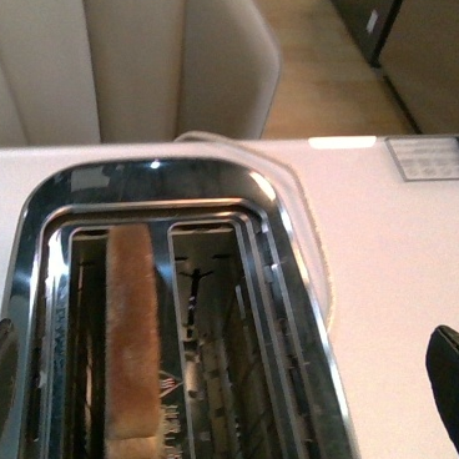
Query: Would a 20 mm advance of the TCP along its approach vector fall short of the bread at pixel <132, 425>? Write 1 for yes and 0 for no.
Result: 1
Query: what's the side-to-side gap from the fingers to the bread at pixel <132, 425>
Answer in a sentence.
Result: The left/right displacement of the bread at pixel <132, 425> relative to the tool tip is 2.5 cm left.
